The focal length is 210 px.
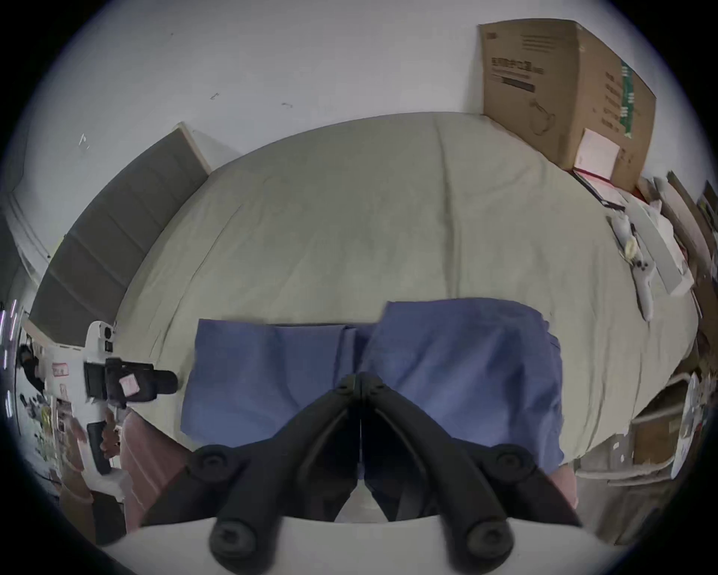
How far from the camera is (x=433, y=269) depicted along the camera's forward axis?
9.99 inches

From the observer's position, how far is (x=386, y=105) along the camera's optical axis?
728 millimetres

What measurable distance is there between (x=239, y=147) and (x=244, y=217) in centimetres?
82.1

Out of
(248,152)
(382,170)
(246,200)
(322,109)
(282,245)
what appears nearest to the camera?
(282,245)

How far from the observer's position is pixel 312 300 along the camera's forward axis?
265 millimetres

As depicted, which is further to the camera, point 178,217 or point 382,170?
point 178,217

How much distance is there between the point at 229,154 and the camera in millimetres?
882

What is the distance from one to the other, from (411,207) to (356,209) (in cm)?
9.4

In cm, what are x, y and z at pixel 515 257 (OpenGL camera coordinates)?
(21.3, 4.2, -23.7)

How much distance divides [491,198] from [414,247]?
191 mm

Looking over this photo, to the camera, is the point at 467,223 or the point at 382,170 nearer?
the point at 467,223

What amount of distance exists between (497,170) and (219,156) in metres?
1.300

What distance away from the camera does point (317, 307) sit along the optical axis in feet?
0.844

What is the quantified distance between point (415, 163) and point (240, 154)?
39.98 inches

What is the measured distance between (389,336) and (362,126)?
81.5 cm

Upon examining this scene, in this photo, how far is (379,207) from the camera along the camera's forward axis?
0.343 meters

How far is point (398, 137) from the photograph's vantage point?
20.99 inches

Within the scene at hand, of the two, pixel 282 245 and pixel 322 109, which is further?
pixel 322 109

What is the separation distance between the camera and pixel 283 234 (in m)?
0.357

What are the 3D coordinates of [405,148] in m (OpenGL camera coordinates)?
(0.122, 0.362, -0.470)

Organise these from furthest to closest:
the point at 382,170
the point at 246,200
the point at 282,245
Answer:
the point at 246,200
the point at 382,170
the point at 282,245

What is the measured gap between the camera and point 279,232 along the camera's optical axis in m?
0.362

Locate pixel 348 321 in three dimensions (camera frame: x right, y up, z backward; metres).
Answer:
(-0.012, -0.038, -0.239)
